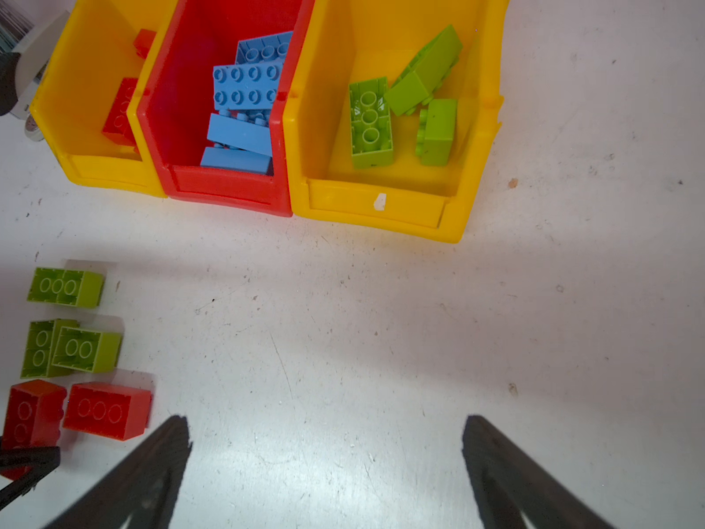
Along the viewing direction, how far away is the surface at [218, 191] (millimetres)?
230mm
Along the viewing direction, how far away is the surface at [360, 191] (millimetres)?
201mm
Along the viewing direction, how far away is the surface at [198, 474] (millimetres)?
219mm
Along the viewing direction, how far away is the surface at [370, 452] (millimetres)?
207mm
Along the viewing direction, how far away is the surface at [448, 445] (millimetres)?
202mm
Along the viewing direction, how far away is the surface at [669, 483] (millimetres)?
185mm
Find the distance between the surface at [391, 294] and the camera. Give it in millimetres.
229mm
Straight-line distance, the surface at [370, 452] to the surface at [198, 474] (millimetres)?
135mm
